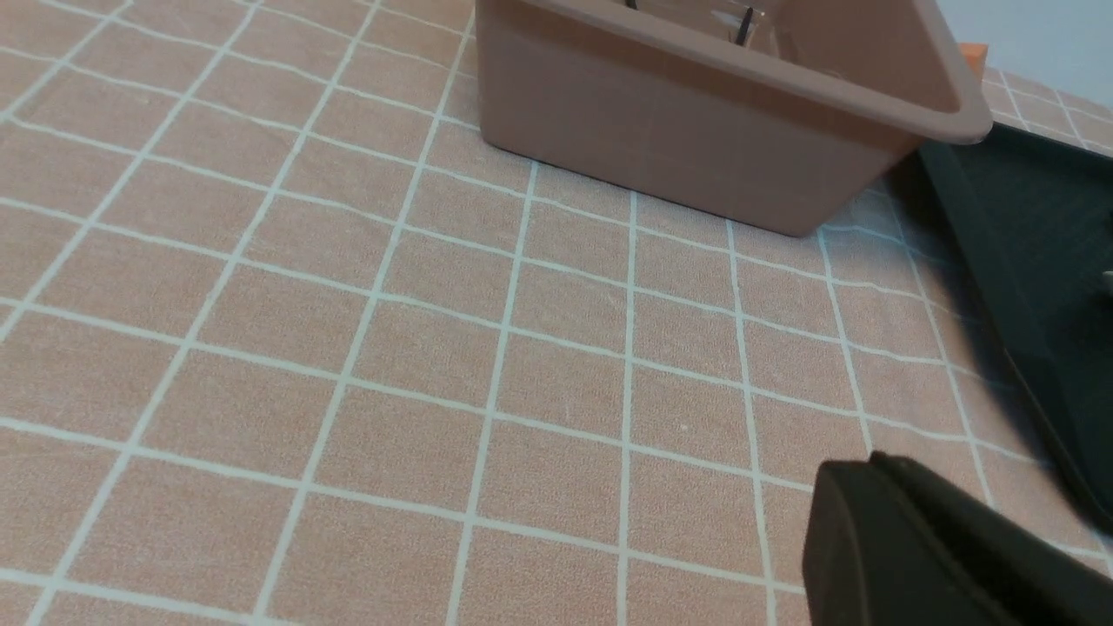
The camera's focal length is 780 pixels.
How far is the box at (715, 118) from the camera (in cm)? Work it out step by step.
True span: about 20.8 cm
Endpoints: (480, 118), (992, 118)
Span in pixels = 992 - 480 = 512 px
Distance from the camera = focal length * true span / span in pixels = 780 * 20.8 / 512 = 31.7 cm
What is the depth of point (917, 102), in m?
0.350
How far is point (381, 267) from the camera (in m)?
0.288
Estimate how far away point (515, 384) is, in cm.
26.9
